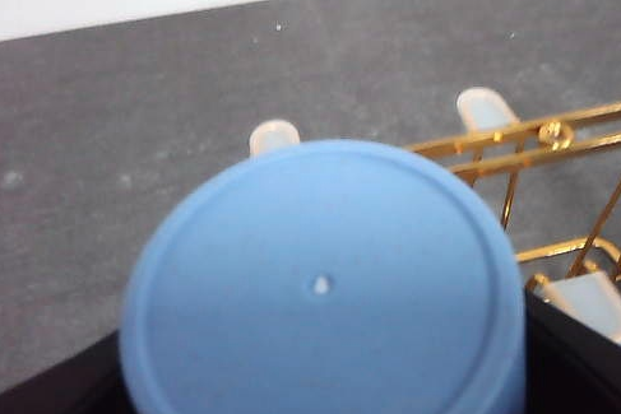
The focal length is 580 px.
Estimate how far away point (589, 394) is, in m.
0.09
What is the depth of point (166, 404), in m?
0.08
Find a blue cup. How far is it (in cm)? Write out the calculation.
Pixel: (321, 335)
Opposite edges: (123, 315), (522, 315)
Apparent size = 522 − 123 = 399 px
Physical size ≈ 5.7 cm
Depth = focal length × physical size / apparent size = 580 × 5.7 / 399 = 8.3 cm
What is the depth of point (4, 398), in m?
0.08
